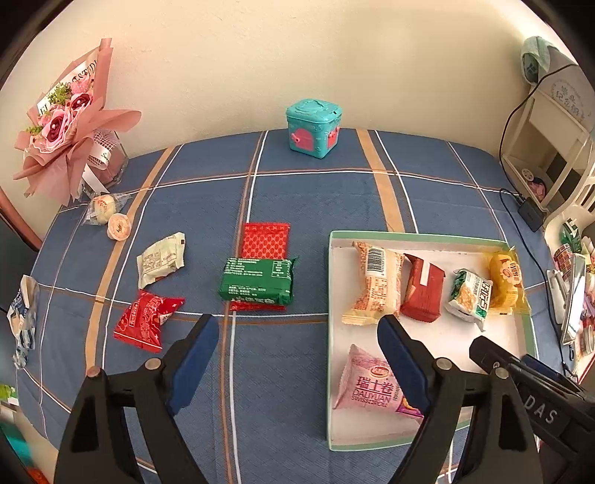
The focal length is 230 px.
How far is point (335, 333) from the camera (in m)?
0.227
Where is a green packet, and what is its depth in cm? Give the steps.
Pixel: (265, 281)
Edges: (222, 276), (292, 282)
Apparent size = sqrt((292 - 222)^2 + (282 - 276)^2) = 70 px
Actual size ≈ 7.2 cm
Depth = focal length * actual size / apparent size = 230 * 7.2 / 70 = 23.7 cm
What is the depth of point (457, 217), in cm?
30.0
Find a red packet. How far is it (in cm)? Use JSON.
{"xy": [139, 325], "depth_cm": 19.2}
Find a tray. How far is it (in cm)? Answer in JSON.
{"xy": [352, 429], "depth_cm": 17.4}
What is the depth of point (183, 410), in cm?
18.6
